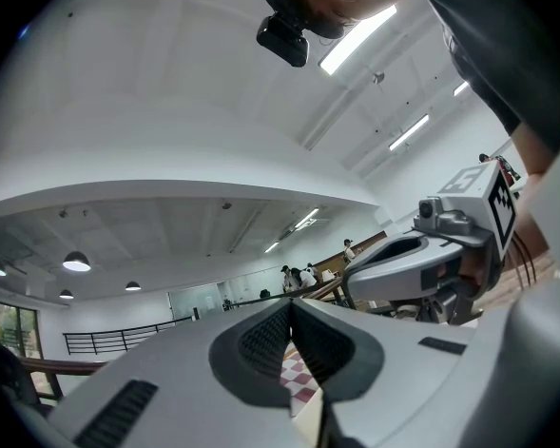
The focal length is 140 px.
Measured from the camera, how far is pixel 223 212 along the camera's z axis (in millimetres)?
3924

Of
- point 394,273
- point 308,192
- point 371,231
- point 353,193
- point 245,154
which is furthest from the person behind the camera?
point 371,231

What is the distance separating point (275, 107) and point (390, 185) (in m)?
3.786

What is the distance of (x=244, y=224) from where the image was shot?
4.773m

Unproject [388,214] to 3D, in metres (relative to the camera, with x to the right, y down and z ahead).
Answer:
(3.285, -0.313, 3.739)

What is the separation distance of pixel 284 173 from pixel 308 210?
3480mm

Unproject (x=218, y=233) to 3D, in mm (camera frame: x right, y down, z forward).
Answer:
(-2124, 318, 4749)

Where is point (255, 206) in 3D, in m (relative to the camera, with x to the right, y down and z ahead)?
(-0.723, -0.503, 4.178)

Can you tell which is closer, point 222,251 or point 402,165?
point 402,165

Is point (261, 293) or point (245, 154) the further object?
point (261, 293)

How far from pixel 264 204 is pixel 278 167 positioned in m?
2.115

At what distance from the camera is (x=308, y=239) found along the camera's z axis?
6106 mm

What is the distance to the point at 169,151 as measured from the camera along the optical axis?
111.2cm

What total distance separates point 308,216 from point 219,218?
2.777m

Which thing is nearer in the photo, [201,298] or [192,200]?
[192,200]

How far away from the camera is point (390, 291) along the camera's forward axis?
3.35 inches

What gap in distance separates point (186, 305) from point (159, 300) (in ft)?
3.838

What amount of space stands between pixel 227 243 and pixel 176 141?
15.540 ft

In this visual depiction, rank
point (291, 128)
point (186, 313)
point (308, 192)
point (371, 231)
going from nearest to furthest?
1. point (308, 192)
2. point (291, 128)
3. point (371, 231)
4. point (186, 313)

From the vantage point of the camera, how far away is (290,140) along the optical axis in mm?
2546

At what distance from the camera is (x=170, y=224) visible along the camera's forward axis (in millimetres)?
3480

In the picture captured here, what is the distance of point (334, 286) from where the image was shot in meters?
1.352

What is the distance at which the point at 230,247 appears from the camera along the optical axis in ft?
19.338
